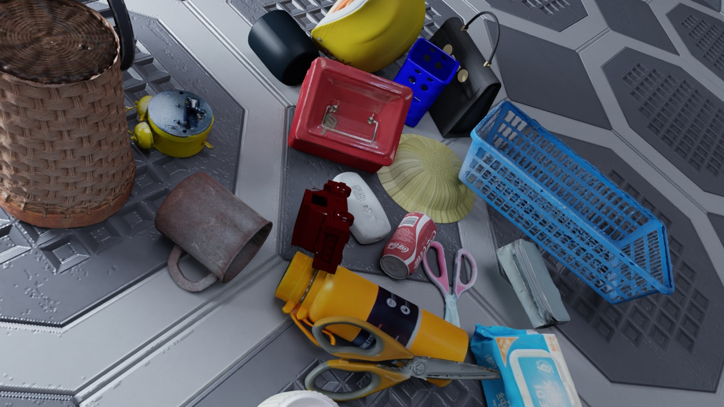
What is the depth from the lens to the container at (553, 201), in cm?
85.5
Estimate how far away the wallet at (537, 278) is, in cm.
76.4
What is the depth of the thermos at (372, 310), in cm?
62.3
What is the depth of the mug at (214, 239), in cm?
60.9
